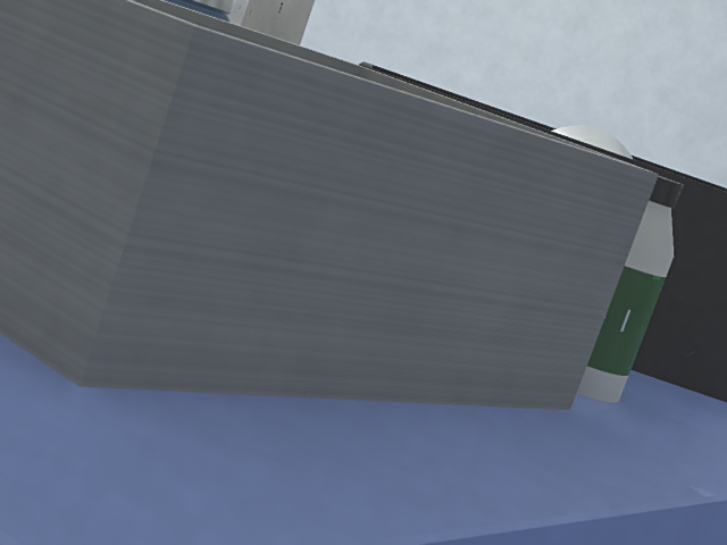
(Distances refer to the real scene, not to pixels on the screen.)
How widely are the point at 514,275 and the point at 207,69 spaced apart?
8.24 inches

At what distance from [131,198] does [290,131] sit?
0.211ft

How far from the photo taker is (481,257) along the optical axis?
59.8 cm

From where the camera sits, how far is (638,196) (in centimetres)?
67.2

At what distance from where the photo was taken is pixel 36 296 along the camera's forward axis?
0.483 meters

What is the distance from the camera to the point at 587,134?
3.216 ft

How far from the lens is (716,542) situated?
63.9 cm

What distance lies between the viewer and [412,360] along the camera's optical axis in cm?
58.9

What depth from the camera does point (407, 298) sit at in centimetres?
57.2

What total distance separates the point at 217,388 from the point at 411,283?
9.9cm

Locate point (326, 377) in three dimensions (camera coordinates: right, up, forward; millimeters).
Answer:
(-14, -40, 553)

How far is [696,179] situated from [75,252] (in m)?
0.674

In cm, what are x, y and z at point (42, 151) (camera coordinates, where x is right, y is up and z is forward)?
(-10.8, 4.1, 48.8)

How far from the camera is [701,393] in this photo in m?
0.880

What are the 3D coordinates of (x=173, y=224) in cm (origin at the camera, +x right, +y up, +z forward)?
(-6.1, 1.6, 46.9)

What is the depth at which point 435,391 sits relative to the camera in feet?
1.995
